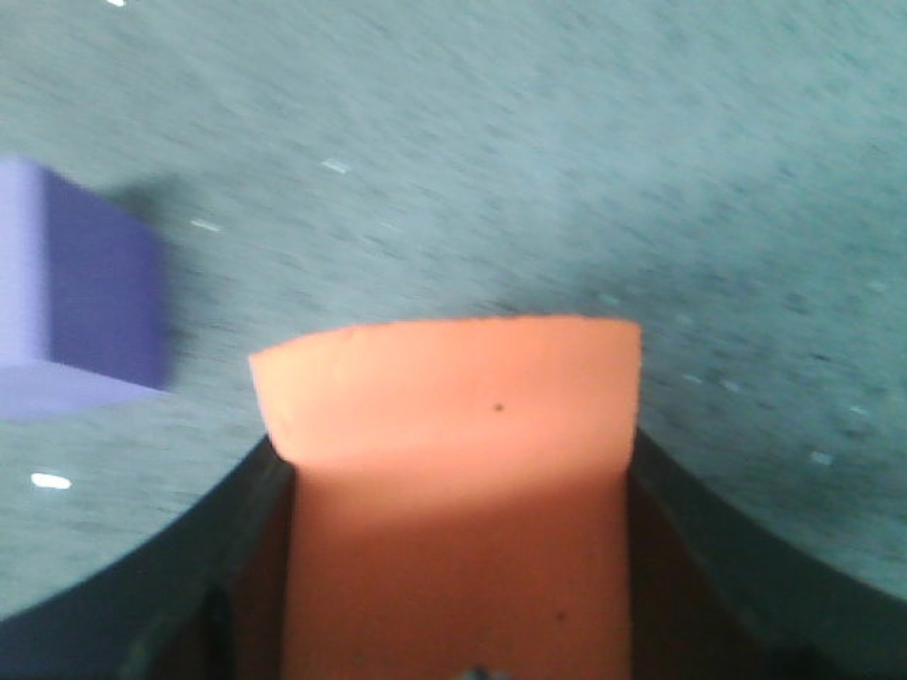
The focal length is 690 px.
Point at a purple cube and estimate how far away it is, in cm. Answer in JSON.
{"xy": [82, 326], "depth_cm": 20.1}
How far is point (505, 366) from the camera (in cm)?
9.7
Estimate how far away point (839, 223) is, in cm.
21.1
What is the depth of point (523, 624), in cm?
9.3
